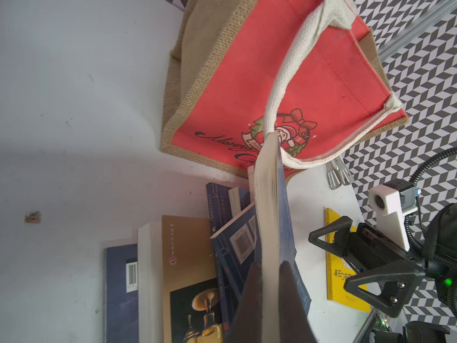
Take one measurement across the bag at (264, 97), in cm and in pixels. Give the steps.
Real size ≈ 31.9 cm
Edge pixels: (164, 97), (397, 97)
Size in pixels = 397 - 164 = 233 px
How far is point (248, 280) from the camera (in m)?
0.079
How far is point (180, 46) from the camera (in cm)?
34.2
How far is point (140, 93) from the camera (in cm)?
31.3
